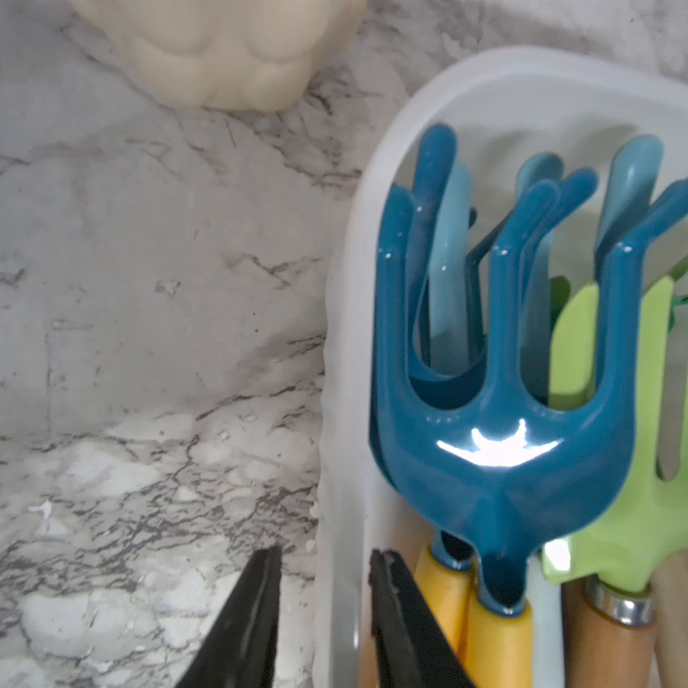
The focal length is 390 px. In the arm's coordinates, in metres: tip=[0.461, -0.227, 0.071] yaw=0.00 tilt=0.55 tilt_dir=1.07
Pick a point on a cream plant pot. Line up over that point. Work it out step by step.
Cream plant pot: pixel (213, 53)
Going straight down, the gripper lands at: (324, 569)
Gap right in the image ≈ -0.026 m
Gap up in the image ≈ 0.122 m
Image right, in the arm's axes = (cos(yaw), sin(yaw)) = (cos(0.00), sin(0.00)) = (1.000, 0.000)
Image up, in the arm's axes = (-sin(yaw), cos(yaw)) = (0.000, 1.000)
Move = gap right × image right + gap up × image up = -0.026 × (1.000, 0.000) + 0.122 × (0.000, 1.000) = (-0.026, 0.122) m
Goal = tip + move = (0.461, -0.227) + (-0.026, 0.122) = (0.435, -0.105) m
Distance to move = √((-0.026)² + 0.122²) = 0.125 m
Lined up before the move (within 0.02 m)? 0.125 ≥ 0.02, so no
